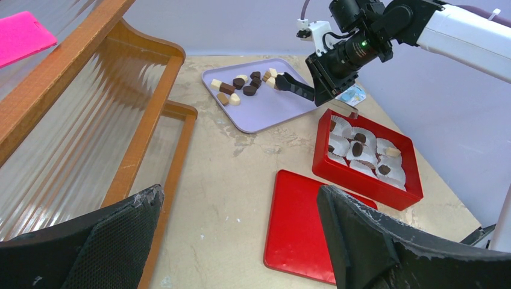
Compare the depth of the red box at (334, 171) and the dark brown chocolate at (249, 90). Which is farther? the dark brown chocolate
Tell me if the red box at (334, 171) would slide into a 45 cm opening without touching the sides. yes
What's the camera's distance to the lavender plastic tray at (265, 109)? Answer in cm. 66.5 cm
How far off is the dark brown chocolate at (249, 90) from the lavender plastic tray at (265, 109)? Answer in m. 0.068 m
